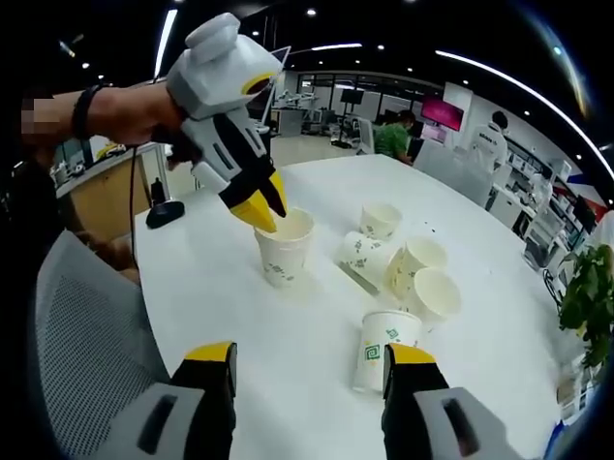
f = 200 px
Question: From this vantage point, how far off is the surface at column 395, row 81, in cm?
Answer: 369.0 centimeters

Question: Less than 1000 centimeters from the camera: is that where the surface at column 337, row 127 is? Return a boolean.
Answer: true

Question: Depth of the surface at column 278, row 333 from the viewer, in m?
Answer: 0.222 meters

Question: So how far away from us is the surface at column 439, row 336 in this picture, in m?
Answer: 0.224 meters

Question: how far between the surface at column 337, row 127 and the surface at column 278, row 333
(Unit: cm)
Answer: 528.6 centimeters

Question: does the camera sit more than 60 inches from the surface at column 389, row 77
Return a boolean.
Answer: true

